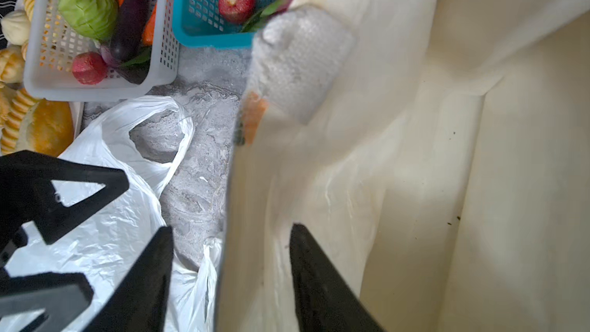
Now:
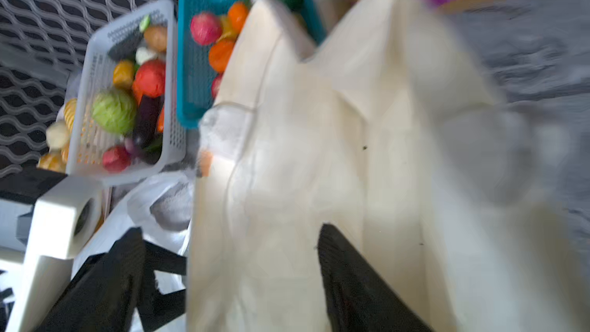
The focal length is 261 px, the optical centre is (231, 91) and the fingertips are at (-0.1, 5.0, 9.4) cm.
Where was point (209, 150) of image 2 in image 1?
[264, 96]
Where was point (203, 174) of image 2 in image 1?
[245, 140]
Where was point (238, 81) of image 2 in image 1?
out of view
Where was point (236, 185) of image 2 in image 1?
[290, 156]
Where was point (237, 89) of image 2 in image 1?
out of view
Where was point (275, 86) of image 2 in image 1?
out of view
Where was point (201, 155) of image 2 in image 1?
[247, 104]
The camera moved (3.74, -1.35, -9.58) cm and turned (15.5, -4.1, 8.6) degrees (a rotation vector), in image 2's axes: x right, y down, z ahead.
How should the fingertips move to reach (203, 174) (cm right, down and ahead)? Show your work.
Same point in image 1: (245, 140)
Lens distortion: small
With the camera's turn undone = (245, 140) rotated by (-15.5, 4.1, -8.6) degrees = (280, 215)
Parallax in x = 280 − 203 = 77 px
Pixels from centre = 280 − 231 = 49 px
Depth = (focal length × move right − pixels from centre × move ahead) ÷ parallax = (261 × 3.74 − 49 × (-9.58)) ÷ 77 = (976.14 − (-469.42)) ÷ 77 = 1445.56 ÷ 77 = 18.8 cm
Right of the camera ≈ -2.0 cm
Down from the camera ≈ 5.6 cm
From the fingertips = (right, down, depth) − fingertips = (-2.0, 5.6, 18.8) − (-0.1, 5.0, 9.4) = (-1.9, 0.6, 9.4) cm
Between the fingers? no
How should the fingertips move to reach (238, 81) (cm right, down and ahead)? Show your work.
Same point in image 1: out of view, so can't triangulate
Estimated depth ≈ 20.4 cm
Right of the camera = (x − centre x) × depth ÷ focal length = (238 − 231) × 20.4 ÷ 261 = 0.5 cm
Down from the camera = (y − centre y) × depth ÷ focal length = (81 − 91) × 20.4 ÷ 261 = -0.8 cm
From the fingertips = (right, down, depth) − fingertips = (0.5, -0.8, 20.4) − (-0.1, 5.0, 9.4) = (0.6, -5.8, 11.0) cm
Between the fingers? no
